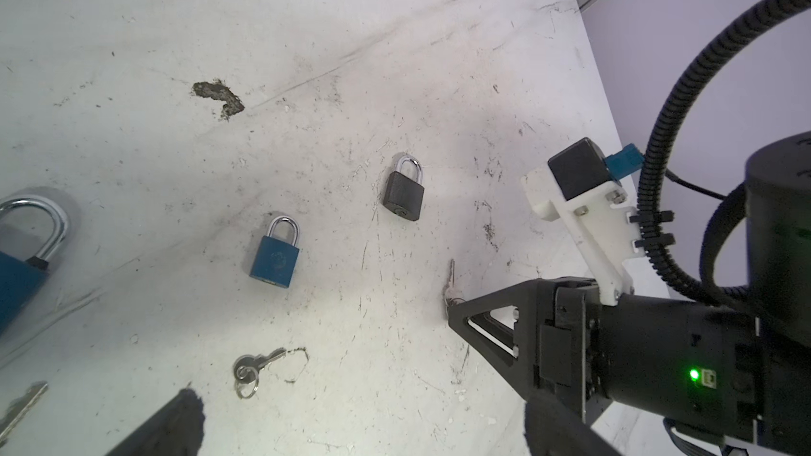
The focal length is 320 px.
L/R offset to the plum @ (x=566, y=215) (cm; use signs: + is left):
not in the image
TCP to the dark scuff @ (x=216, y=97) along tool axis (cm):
17.0
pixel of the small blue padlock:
(x=275, y=256)
